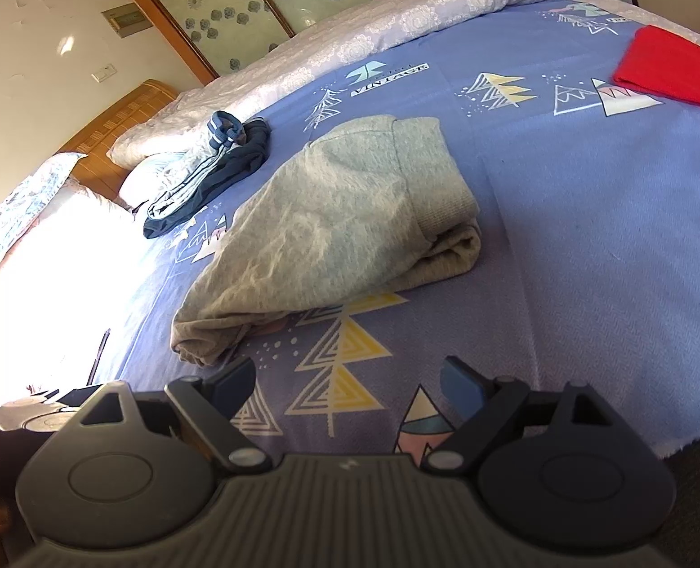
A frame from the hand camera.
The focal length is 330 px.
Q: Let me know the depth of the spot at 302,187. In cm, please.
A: About 32.7 cm
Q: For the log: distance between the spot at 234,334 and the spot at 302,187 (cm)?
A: About 15.9 cm
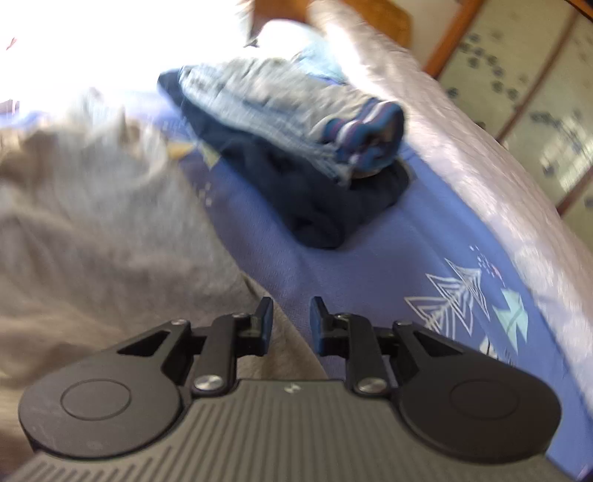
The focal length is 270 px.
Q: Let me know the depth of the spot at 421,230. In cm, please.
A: About 30.2 cm
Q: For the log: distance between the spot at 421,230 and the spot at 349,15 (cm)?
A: About 117.4 cm
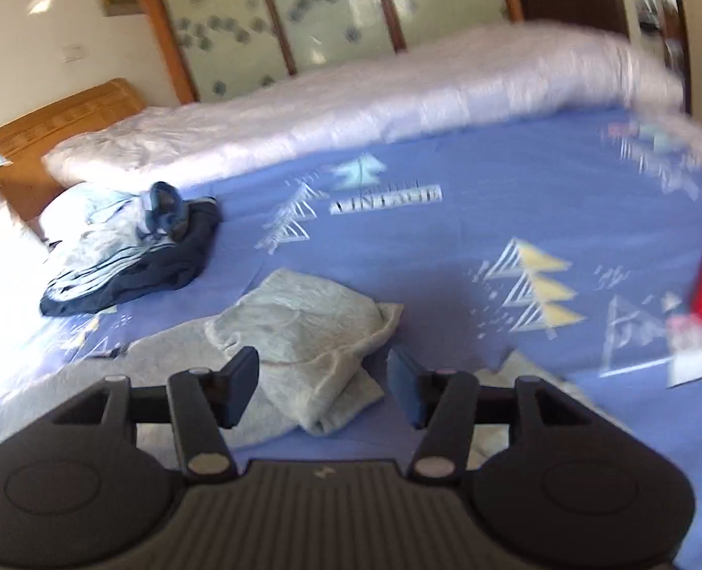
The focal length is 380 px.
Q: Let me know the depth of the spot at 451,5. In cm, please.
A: About 165.0 cm
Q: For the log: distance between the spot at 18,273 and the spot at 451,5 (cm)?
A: About 229.3 cm
